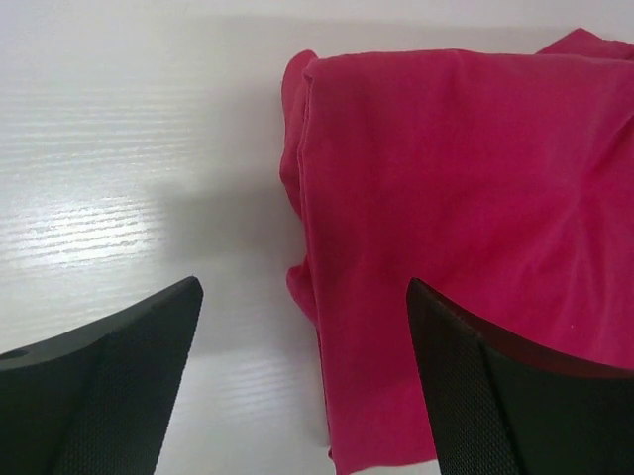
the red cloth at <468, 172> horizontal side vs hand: Right.
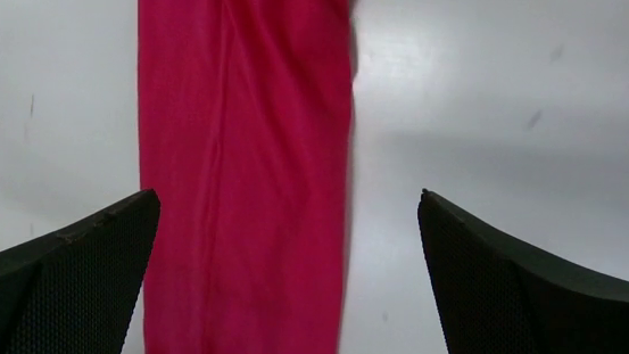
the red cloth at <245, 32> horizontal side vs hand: Left.
